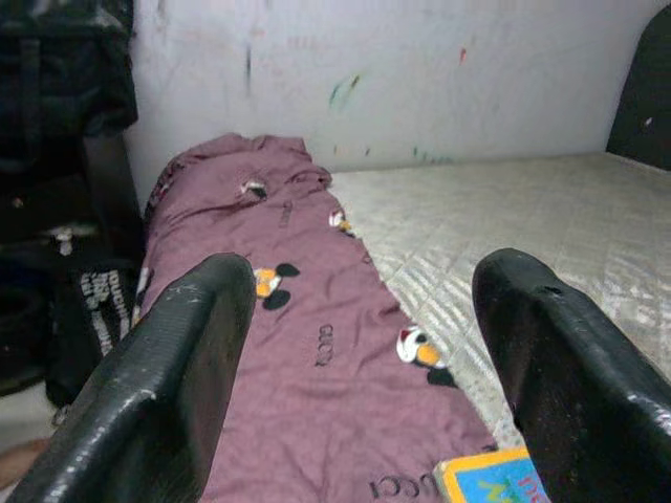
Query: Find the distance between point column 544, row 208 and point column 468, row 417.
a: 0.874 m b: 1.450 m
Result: a: 0.874 m
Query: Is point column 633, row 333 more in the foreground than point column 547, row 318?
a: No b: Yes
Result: a: No
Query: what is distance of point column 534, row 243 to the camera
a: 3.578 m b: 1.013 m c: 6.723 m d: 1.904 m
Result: b: 1.013 m
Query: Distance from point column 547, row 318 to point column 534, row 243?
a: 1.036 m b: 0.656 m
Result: a: 1.036 m
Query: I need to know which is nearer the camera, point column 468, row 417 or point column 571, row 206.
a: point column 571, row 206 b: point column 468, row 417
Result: b: point column 468, row 417
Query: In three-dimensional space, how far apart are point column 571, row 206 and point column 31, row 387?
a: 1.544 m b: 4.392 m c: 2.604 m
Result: a: 1.544 m
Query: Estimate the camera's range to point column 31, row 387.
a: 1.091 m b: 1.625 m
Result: a: 1.091 m
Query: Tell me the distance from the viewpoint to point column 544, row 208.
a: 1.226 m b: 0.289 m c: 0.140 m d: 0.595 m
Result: a: 1.226 m
